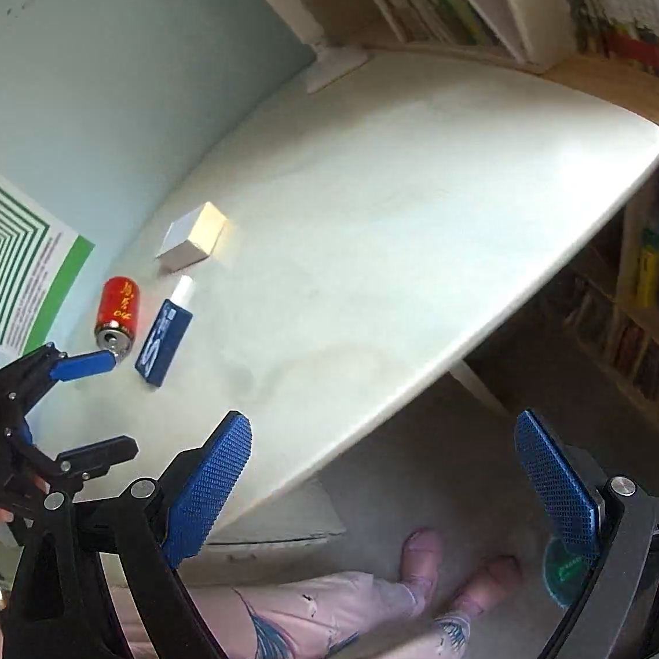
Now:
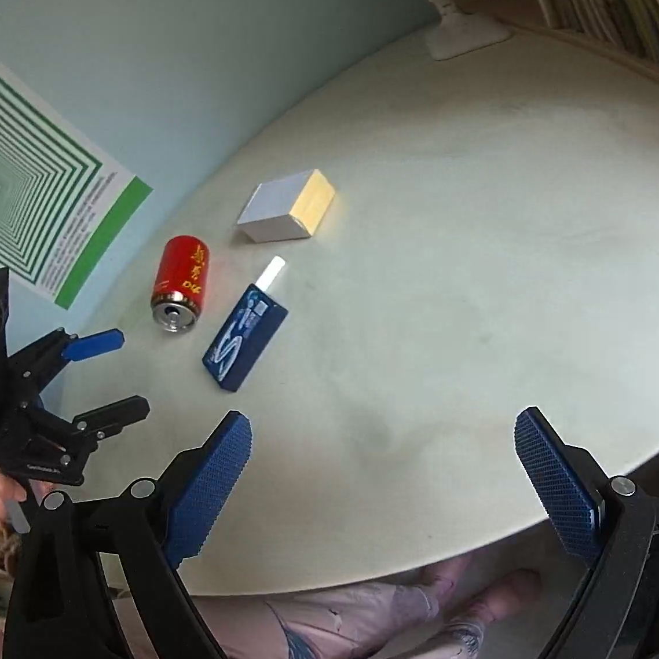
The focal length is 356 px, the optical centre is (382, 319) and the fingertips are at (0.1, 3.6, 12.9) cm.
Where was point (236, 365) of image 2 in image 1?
[157, 362]
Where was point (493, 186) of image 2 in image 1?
[330, 183]
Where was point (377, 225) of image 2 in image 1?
[252, 234]
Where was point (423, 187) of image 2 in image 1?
[283, 198]
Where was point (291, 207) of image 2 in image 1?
[189, 233]
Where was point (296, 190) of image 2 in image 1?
[193, 220]
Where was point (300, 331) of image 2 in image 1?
[200, 325]
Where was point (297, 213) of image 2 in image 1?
[195, 238]
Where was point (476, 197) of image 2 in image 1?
[317, 195]
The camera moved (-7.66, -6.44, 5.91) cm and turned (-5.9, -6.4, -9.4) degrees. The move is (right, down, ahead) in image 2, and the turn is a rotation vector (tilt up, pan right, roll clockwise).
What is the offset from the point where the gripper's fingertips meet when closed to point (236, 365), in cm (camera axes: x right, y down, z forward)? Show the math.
Match in image 1: (157, 362)
Lens distortion: large, but it mostly cancels out here
Without the rotation = (157, 362) rotated by (5.9, 6.4, 9.4) degrees = (209, 292)
Parallax in y = 292 - 365 = -73 px
Pixels from centre = 292 - 319 = -27 px
Depth = (focal length × move down - pixels from centre × move ahead) / parallax = (356 × (-6.44) - (-27) × 5.91) / (-73) = (-2292.64 - (-159.57)) / (-73) = -2133.07 / (-73) = 29.2 cm
Right of the camera ≈ -12.8 cm
Down from the camera ≈ 4.0 cm
From the fingertips = (right, down, depth) - fingertips = (-12.8, 4.0, 29.2) - (0.1, 3.6, 12.9) = (-12.9, 0.4, 16.3) cm
Between the fingers? no
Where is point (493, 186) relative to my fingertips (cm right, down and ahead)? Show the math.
Match in image 1: (330, 183)
Lens distortion: too large to triangulate
Estimated depth ≈ 25.1 cm
Right of the camera ≈ 8.6 cm
Down from the camera ≈ -10.3 cm
From the fingertips = (right, down, depth) - fingertips = (8.6, -10.3, 25.1) - (0.1, 3.6, 12.9) = (8.5, -13.9, 12.2) cm
Between the fingers? no
